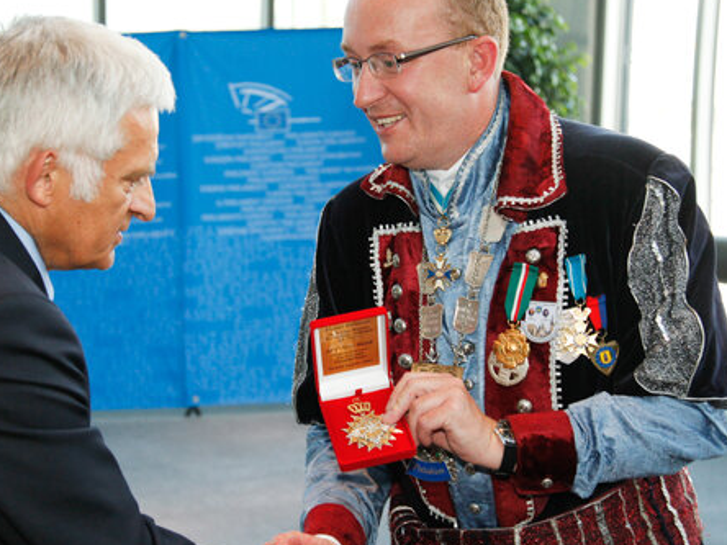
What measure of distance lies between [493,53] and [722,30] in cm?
727

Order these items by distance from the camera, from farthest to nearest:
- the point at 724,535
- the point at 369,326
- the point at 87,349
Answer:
the point at 87,349 > the point at 724,535 > the point at 369,326

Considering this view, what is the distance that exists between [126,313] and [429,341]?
227 inches

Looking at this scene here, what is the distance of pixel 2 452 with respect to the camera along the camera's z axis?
155cm

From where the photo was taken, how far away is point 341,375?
2034 mm

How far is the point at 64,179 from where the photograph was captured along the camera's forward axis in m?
1.80

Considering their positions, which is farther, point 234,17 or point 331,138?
point 234,17

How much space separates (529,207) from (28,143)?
77cm

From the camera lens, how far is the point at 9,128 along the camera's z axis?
1.73 metres

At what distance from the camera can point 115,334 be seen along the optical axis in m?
7.58

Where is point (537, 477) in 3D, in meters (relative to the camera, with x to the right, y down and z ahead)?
(0.26, 0.31, 1.86)

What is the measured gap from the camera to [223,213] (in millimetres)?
7663

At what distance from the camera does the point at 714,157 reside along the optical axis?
901 centimetres

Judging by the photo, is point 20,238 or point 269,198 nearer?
point 20,238

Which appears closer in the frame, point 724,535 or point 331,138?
point 724,535

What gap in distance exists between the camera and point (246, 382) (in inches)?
310

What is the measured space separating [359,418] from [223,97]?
585 cm

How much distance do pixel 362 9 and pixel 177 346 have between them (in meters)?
5.87

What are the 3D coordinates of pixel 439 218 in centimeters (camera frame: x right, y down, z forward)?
(13, -9, 208)

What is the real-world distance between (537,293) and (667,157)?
0.30 meters

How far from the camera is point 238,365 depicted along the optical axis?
783cm

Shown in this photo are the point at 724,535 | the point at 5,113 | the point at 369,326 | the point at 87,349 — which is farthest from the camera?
the point at 87,349

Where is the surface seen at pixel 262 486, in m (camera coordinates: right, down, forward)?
(-0.53, 1.14, 6.47)
